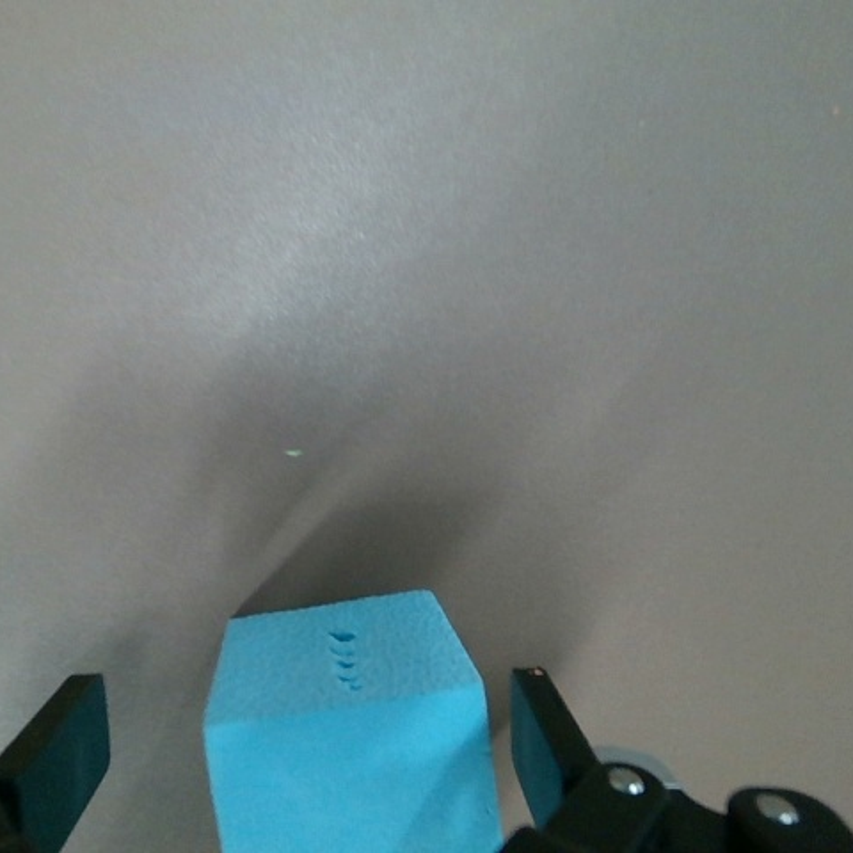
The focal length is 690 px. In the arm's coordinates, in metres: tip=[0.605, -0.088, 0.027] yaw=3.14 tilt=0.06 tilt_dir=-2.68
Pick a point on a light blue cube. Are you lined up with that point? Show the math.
Light blue cube: at (343, 720)
Spot straight below the gripper: (310, 679)
Offset right in the picture ≈ 0.007 m
Offset up in the picture ≈ 0.002 m
Picture right, in the arm's axes = (cos(yaw), sin(yaw)) = (cos(3.14), sin(3.14)) = (-1.000, 0.002)
Picture up, in the arm's axes = (-sin(yaw), cos(yaw)) = (-0.002, -1.000)
Move = offset right × picture right + offset up × picture up = 0.007 × (-1.000, 0.002) + 0.002 × (-0.002, -1.000) = (-0.007, -0.002) m
Target = tip + move = (0.605, -0.088) + (-0.007, -0.002) = (0.598, -0.090) m
Distance to move = √((-0.007)² + (-0.002)²) = 0.007 m
Lined up (within 0.02 m)? 0.007 < 0.02, so yes
